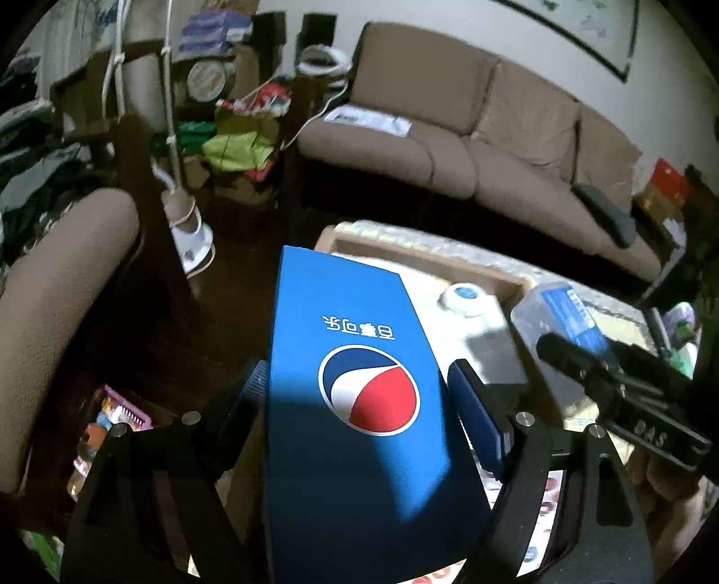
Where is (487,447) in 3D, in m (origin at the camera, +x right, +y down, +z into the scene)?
(0.041, 0.049, 0.070)

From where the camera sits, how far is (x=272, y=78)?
91.2 cm

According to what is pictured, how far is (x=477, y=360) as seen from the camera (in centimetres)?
20.8

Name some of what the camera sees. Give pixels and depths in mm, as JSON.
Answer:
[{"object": "blue lid", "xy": [465, 296], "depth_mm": 253}, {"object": "blue Pepsi box", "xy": [355, 404], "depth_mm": 89}]

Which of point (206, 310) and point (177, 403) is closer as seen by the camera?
point (177, 403)

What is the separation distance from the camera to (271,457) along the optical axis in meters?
0.07

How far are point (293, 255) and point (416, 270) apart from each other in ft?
0.53

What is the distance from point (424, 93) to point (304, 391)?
1.37m

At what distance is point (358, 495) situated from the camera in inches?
2.46

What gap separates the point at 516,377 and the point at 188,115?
1.59m

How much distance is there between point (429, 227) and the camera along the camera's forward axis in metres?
0.94

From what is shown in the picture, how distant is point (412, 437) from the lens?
0.08 meters

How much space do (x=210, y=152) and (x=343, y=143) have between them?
1.756 feet

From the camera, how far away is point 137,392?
20.20 inches

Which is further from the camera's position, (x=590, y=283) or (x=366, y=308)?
(x=590, y=283)

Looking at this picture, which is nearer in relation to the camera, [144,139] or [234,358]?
[144,139]

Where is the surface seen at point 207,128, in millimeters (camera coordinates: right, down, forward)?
(-679, -732, 966)

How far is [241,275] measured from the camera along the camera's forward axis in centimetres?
83.6
